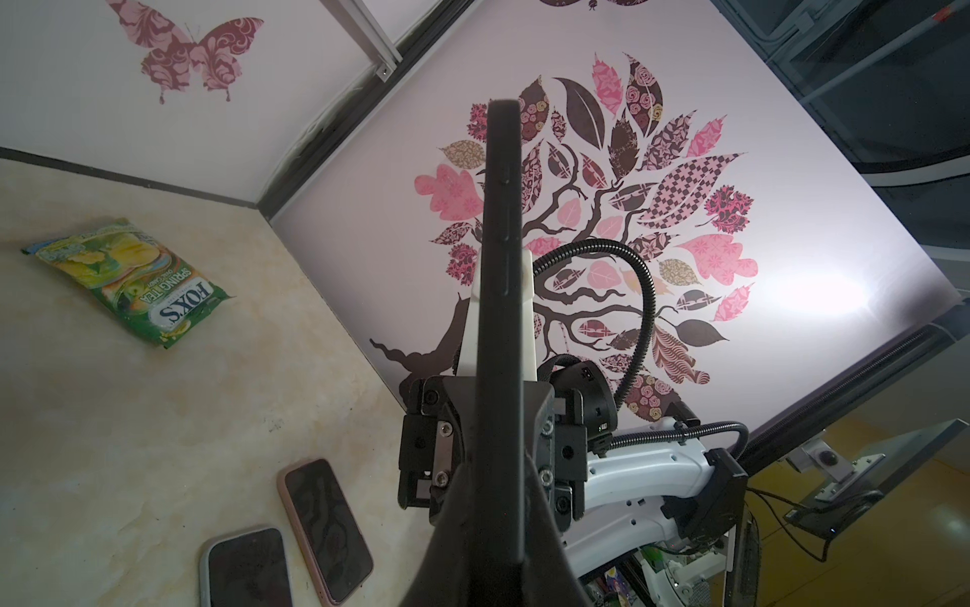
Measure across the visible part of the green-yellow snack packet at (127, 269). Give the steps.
True span: about 10.0 cm
Edges: (103, 304), (151, 237)
Span in pixels = sqrt((151 - 103)^2 + (304 - 237)^2) = 82 px
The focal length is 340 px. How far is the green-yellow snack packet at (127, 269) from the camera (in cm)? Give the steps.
Depth = focal length * true span / span in pixels = 340 * 10.0 / 82 = 41.5 cm
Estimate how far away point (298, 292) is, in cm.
66.4
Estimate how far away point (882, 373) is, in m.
0.607
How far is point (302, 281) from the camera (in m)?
0.701
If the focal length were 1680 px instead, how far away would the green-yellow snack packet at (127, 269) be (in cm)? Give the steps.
Depth = focal length * true span / span in pixels = 1680 * 10.0 / 82 = 204.9 cm
